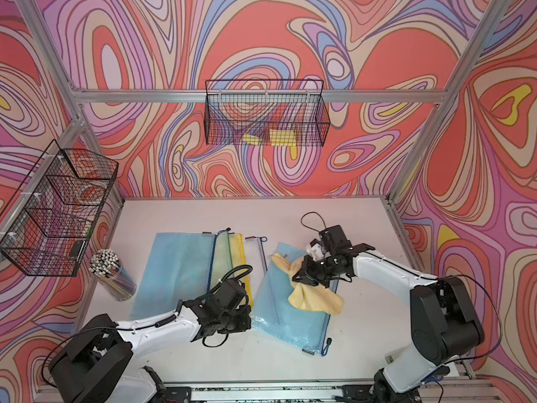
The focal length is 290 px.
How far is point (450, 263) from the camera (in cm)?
93.5
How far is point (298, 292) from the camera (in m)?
0.861
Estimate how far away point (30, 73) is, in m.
0.756
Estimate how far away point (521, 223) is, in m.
0.680
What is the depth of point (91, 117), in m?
0.973
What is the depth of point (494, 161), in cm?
75.7
